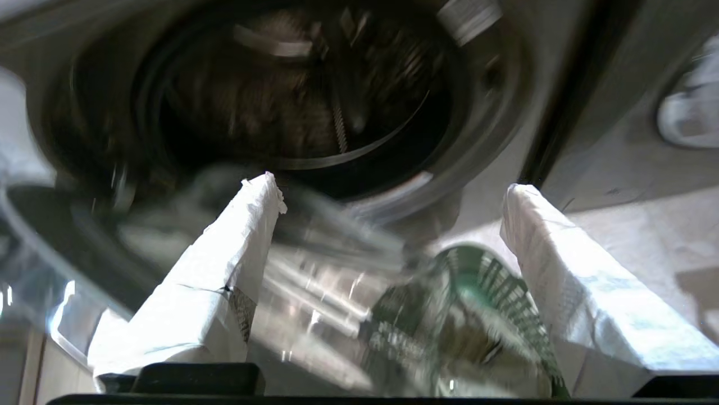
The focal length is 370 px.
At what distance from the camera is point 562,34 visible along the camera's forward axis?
0.378 m

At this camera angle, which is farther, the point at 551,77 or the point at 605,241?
the point at 605,241

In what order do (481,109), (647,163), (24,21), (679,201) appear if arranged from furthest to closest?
(679,201) → (647,163) → (481,109) → (24,21)

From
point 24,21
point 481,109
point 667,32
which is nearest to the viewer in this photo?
point 24,21

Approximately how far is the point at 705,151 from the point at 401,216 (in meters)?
0.547

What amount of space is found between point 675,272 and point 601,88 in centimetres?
58.9

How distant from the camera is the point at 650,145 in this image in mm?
604

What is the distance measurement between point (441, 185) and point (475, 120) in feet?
0.559

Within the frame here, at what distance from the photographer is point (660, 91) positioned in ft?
1.502

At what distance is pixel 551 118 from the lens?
1.802ft

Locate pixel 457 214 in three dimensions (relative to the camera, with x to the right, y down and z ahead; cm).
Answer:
(22.5, 2.0, 83.1)

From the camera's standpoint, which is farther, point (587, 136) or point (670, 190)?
point (670, 190)

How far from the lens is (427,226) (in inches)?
33.78

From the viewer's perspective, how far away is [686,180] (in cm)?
77.6

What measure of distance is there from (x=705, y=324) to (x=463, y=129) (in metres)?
0.708

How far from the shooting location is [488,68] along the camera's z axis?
17.26 inches

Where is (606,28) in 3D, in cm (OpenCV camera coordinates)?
(27.5, -19.4, 40.1)

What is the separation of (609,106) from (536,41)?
0.205m

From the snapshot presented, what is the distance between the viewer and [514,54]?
41.0cm

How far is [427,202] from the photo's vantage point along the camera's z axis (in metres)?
0.719

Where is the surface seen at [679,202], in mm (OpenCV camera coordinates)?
(752, -4, 846)

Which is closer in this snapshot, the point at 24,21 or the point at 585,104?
the point at 24,21

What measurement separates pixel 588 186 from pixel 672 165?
139mm
